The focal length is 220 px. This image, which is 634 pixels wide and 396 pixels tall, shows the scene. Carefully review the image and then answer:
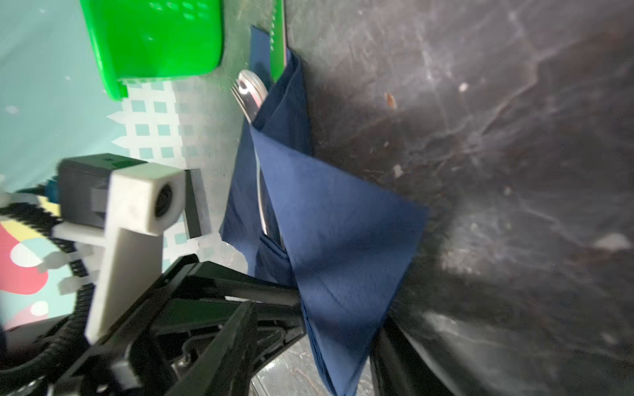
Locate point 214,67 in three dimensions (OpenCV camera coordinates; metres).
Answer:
(-0.103, -0.121, 0.235)

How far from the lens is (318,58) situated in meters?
0.113

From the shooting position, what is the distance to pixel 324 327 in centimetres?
10.5

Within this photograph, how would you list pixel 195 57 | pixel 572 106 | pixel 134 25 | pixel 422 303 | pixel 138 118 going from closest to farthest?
pixel 572 106 < pixel 422 303 < pixel 134 25 < pixel 195 57 < pixel 138 118

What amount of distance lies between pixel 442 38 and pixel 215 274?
0.167 metres

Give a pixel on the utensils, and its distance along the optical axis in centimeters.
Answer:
[252, 94], 14.8 centimeters

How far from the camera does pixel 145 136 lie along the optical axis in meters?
0.614

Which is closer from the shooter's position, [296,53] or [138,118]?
[296,53]

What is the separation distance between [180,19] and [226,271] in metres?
0.198

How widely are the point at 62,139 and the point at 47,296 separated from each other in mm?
341

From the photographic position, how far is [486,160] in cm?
6.3

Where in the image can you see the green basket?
(154, 41)

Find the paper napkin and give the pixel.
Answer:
(342, 223)

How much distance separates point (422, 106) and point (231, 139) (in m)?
0.214

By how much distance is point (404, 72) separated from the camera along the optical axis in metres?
0.079

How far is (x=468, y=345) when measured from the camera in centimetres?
7.4

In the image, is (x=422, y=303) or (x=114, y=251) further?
(x=114, y=251)

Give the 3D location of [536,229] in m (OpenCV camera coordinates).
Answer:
(0.057, 0.009, 0.056)

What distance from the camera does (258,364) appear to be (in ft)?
0.434

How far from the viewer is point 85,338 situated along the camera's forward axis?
12.2cm
